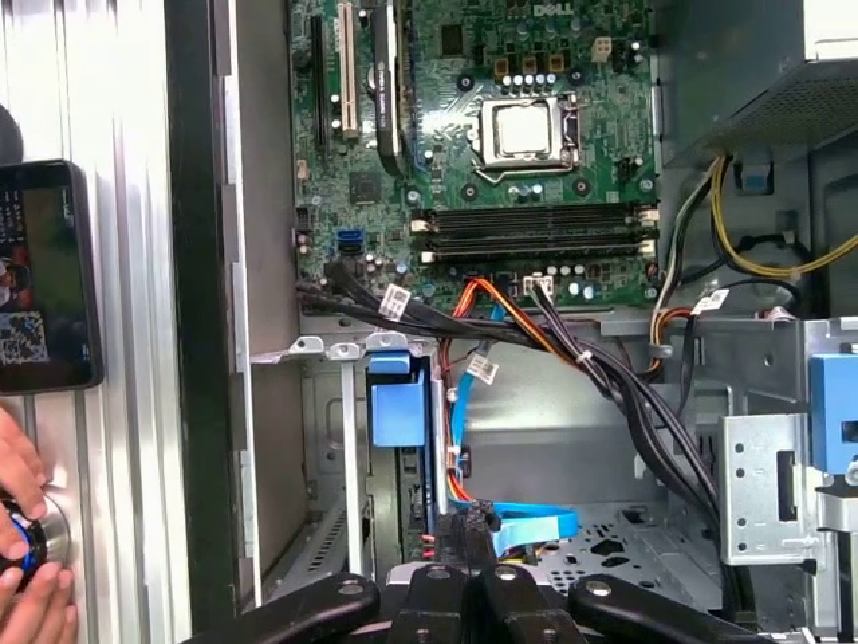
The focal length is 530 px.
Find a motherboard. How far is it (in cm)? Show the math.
Position in the image: (472, 134)
Edges: (294, 154), (653, 154)
Size in pixels = 653 - 294 = 359 px
Actual size ~ 24.4 cm
Distance from the camera = focal length * actual size / size in pixels = 530 * 24.4 / 359 = 36.0 cm
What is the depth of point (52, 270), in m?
0.380
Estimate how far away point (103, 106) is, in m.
0.389
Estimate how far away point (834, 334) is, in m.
0.210
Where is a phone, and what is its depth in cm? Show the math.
Position in the image: (48, 315)
Edges: (51, 161), (51, 389)
Size in pixels = 389 - 161 = 228 px
Actual size ~ 16.5 cm
Distance from the camera = focal length * actual size / size in pixels = 530 * 16.5 / 228 = 38.4 cm
